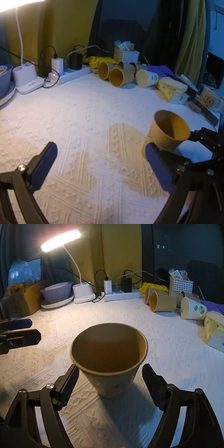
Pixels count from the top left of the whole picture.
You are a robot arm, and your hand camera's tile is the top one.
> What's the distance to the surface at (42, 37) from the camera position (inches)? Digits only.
12.1
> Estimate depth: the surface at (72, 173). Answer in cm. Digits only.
15.9
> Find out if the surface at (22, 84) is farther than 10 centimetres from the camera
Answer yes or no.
Yes
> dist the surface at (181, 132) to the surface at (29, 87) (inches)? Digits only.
16.8
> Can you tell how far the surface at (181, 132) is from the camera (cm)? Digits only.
18.5
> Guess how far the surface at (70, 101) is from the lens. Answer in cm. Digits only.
30.7
